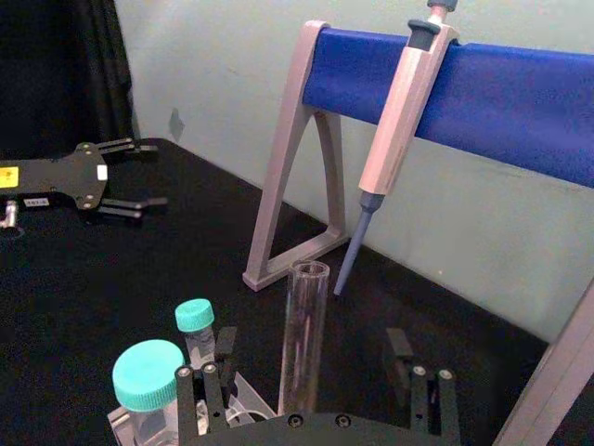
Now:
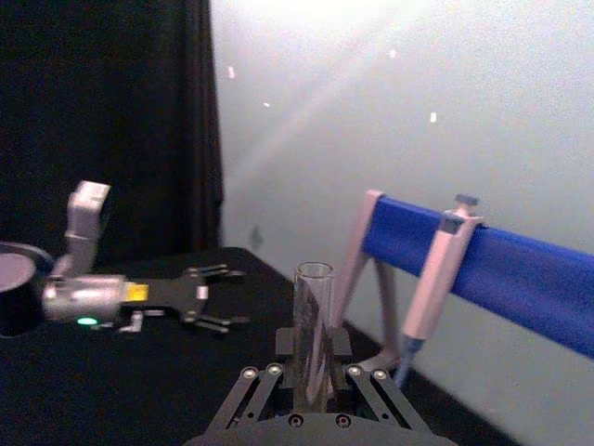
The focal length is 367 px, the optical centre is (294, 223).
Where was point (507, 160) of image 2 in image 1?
out of view
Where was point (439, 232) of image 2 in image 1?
[406, 49]
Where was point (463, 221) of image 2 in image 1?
[438, 31]
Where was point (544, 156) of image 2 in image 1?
out of view
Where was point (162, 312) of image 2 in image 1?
[47, 201]
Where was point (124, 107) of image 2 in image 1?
out of view
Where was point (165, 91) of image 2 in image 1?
out of view
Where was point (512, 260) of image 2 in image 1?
[497, 81]
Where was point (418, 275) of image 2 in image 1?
[375, 119]
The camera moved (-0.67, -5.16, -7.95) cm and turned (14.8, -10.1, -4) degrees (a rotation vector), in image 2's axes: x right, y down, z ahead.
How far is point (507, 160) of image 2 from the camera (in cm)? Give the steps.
In image 1: out of view, so can't triangulate
Estimated depth ≈ 40.2 cm
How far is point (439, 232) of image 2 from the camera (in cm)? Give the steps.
In image 1: (406, 49)
Lens distortion: small
With the camera's turn undone = (406, 49) rotated by (-14.8, 10.1, 4) degrees = (478, 157)
Parallax in y = 157 - 232 = -75 px
Pixels from centre = 157 - 223 = -66 px
Depth = (focal length * move down - pixels from centre * move ahead) / parallax = (367 * (-5.16) - (-66) * (-7.95)) / (-75) = (-1893.72 - 524.7) / (-75) = -2418.42 / (-75) = 32.2 cm
